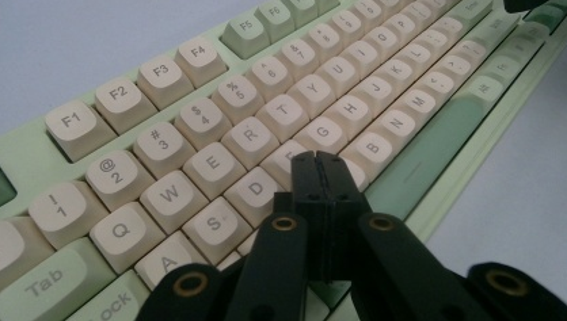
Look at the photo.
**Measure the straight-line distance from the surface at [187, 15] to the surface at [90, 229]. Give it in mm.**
It's about 161 mm.

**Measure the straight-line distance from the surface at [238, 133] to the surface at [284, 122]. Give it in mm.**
It's about 20 mm.

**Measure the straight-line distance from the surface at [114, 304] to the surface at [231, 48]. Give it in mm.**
It's about 116 mm.

